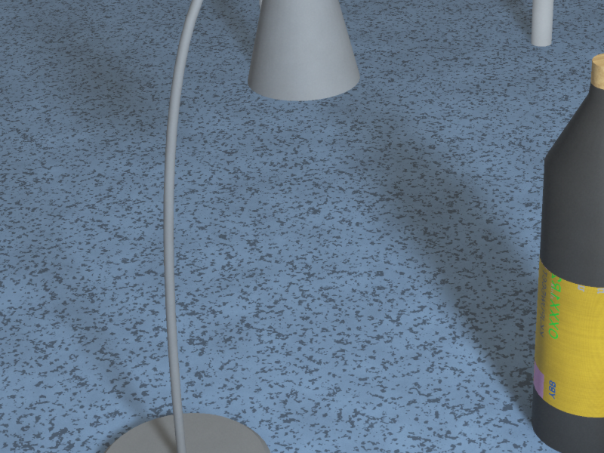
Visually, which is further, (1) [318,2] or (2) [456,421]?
(2) [456,421]

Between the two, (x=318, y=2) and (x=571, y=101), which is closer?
(x=318, y=2)

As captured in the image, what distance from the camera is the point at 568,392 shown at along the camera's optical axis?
3.192 feet

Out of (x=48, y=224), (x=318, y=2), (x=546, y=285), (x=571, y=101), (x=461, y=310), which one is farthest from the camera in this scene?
(x=571, y=101)

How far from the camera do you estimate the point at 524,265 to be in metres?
1.255

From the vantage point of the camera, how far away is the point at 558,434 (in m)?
0.997

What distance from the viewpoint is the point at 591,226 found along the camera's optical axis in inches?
35.43

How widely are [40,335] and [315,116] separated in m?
0.537

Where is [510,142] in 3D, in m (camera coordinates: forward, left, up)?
(1.502, -0.243, 0.098)

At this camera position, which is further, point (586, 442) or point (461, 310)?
point (461, 310)

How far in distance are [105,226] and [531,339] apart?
478 mm

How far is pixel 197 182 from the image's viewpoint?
1.447m

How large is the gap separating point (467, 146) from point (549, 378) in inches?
21.90

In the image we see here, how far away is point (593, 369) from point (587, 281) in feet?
0.249

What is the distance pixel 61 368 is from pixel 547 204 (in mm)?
464

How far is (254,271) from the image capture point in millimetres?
1269

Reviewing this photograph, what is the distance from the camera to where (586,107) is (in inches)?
35.23

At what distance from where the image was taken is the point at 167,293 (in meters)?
0.913

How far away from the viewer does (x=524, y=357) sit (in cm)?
111.8

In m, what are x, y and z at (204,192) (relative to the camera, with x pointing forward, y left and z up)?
(1.425, 0.108, 0.038)

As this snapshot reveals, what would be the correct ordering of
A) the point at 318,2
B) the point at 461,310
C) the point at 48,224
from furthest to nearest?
the point at 48,224 → the point at 461,310 → the point at 318,2

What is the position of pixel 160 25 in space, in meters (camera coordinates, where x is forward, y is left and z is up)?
(1.912, 0.210, 0.299)

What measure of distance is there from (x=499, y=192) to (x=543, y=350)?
0.434m
